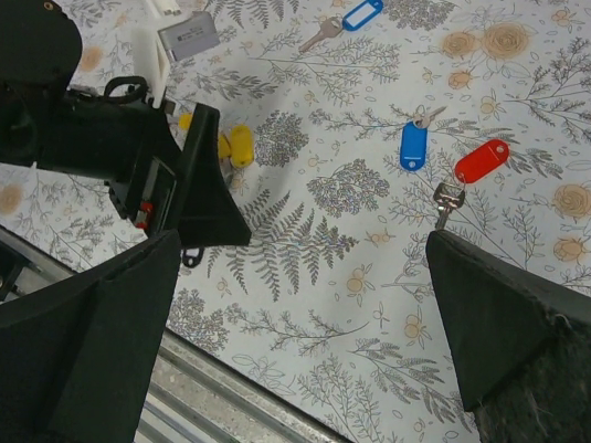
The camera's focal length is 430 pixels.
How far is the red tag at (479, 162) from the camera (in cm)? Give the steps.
Physical size ≈ 4.9 cm
Edge pixels: (458, 177), (506, 145)
Size in pixels = √((506 − 458)² + (177 − 145)²) = 58 px
Distance from the camera = focal length × physical size / size in pixels = 430 × 4.9 / 58 = 36.3 cm
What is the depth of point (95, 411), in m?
0.090
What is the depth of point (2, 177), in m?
0.537
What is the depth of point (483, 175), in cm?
36.0
